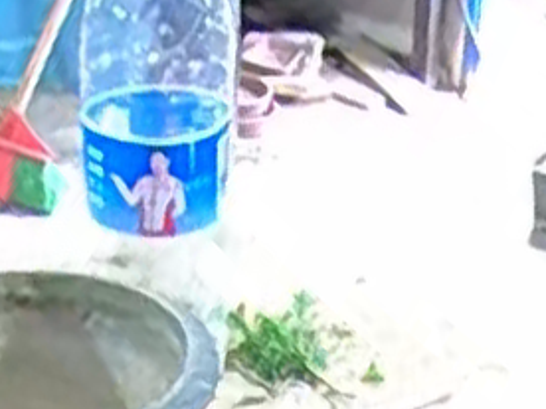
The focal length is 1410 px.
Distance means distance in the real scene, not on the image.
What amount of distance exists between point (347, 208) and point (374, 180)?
0.070 metres

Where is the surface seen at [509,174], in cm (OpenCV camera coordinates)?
(39.8, -4.9, 239.6)

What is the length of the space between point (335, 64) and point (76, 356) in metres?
1.857

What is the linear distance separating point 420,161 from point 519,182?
0.173 m

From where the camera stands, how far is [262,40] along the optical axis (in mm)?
2353

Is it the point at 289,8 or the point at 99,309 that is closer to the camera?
the point at 99,309

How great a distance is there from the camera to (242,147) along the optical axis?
2208mm

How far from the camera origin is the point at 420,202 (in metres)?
2.355

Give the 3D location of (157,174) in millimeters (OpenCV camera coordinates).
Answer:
(-45, -12, 554)

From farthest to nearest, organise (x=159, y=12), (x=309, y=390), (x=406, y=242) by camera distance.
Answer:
(x=406, y=242)
(x=309, y=390)
(x=159, y=12)

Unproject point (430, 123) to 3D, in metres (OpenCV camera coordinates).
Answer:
(0.265, -0.136, 2.397)

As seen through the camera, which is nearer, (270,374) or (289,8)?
(270,374)

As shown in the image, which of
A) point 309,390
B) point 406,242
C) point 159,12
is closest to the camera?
point 159,12

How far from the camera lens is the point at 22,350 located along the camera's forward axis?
1.827 ft

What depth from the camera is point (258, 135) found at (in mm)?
2238

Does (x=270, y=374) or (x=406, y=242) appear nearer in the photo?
(x=270, y=374)

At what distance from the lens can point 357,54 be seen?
7.841 feet

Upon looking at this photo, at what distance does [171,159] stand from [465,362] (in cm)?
16.9

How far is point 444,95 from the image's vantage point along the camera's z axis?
2.426 metres

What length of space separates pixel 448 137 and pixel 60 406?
1.898m

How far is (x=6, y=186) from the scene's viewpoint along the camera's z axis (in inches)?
79.39

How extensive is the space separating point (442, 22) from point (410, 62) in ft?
0.277

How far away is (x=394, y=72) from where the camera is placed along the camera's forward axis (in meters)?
2.407
